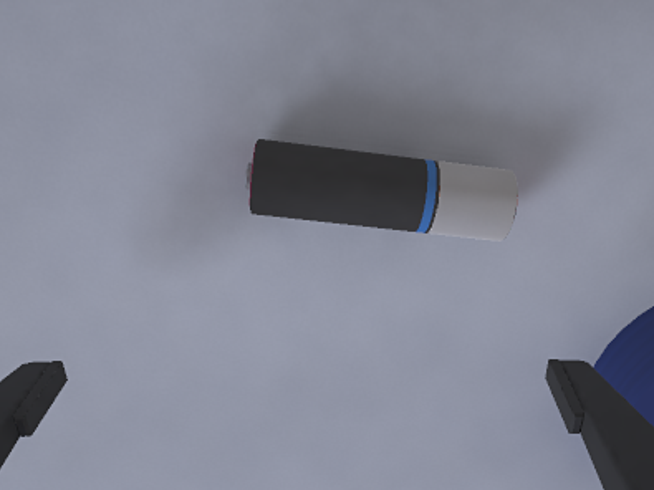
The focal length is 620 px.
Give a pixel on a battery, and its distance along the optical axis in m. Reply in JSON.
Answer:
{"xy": [381, 191], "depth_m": 0.115}

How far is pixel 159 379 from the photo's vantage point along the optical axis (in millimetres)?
152

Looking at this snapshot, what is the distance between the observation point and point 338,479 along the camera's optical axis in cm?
16.8

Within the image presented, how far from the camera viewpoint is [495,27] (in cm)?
11.6

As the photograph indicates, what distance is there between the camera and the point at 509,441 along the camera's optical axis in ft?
0.532

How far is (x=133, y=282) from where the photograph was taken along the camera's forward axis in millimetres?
140

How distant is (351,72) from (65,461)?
12.3cm

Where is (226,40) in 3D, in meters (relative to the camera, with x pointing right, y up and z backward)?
(-0.018, 0.037, -0.117)

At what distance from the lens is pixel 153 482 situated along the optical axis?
168 mm

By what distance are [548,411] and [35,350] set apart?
12.7 centimetres

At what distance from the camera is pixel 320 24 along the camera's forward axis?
0.116 metres

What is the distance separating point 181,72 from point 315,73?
25 millimetres

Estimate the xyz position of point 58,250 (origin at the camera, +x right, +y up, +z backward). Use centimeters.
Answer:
(-5.7, -0.1, -13.6)

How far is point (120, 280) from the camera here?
140mm
